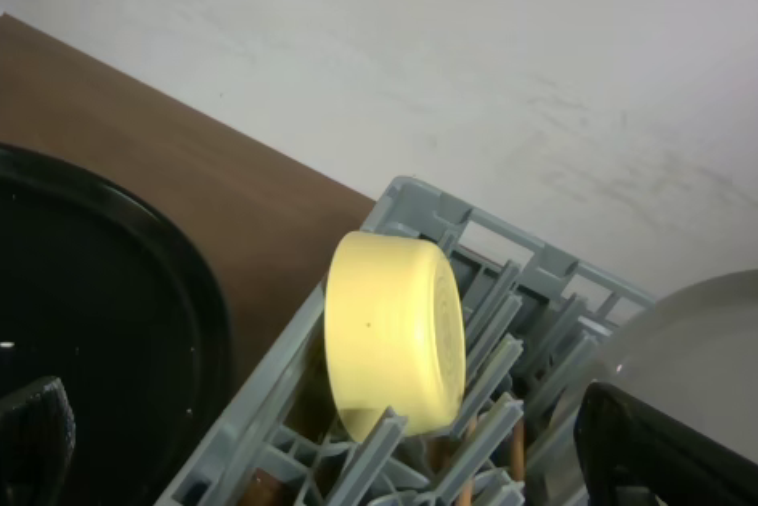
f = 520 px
Find the distance between the yellow bowl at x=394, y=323 and the camera. Answer in mm. Answer in a sentence.
Answer:
The estimated depth of the yellow bowl from the camera is 243mm.
how far sideways is the yellow bowl from the tool tip
Answer in mm. Answer in a sentence.
Answer:
To be in line with the yellow bowl, the fingertips should slide 35mm right.
